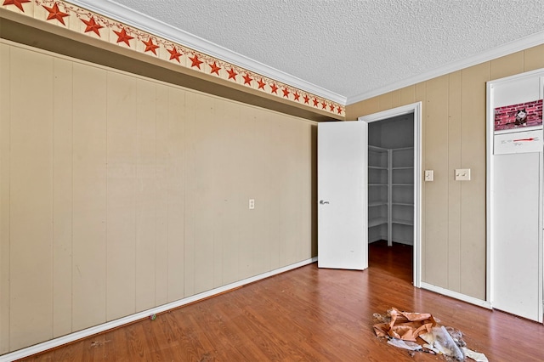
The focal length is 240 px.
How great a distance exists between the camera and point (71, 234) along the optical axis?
183 cm

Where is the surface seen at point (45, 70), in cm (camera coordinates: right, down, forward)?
(-165, -80, 173)

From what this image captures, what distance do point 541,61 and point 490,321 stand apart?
2293 mm

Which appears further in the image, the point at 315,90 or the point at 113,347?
the point at 315,90

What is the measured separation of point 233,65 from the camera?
242cm

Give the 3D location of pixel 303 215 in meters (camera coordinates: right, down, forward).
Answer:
(0.46, 0.51, 3.51)

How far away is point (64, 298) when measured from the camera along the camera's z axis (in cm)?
180

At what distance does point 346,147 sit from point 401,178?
2.06 m

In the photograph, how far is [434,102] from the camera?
266 centimetres

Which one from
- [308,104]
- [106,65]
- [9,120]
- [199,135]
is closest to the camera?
[9,120]

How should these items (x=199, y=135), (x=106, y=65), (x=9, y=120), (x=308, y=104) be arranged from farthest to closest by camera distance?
(x=308, y=104), (x=199, y=135), (x=106, y=65), (x=9, y=120)

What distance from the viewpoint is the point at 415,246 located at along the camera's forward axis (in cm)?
281

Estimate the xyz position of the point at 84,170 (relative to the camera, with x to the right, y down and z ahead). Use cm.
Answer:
(-149, -8, 188)

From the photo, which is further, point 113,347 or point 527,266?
point 527,266

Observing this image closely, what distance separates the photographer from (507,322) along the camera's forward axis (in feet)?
6.77

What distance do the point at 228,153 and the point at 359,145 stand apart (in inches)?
72.6

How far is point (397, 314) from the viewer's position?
6.88ft

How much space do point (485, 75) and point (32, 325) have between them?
14.4ft

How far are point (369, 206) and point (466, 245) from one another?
1.97m

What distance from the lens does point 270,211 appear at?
3.11 metres

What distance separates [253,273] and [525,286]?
8.63 ft

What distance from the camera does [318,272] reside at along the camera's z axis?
3.26 metres
